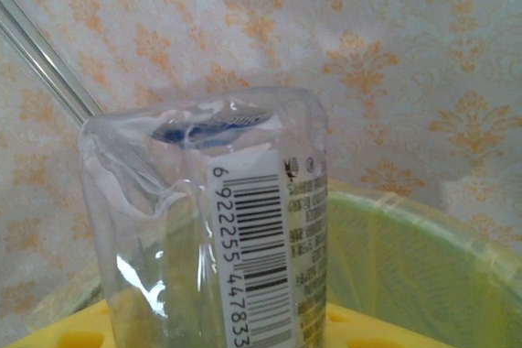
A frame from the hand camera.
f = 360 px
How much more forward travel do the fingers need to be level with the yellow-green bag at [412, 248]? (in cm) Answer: approx. 6.6 cm
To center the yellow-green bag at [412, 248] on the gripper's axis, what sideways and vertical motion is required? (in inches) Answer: right: 3.3 in, down: 1.1 in
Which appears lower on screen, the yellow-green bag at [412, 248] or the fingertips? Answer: the fingertips
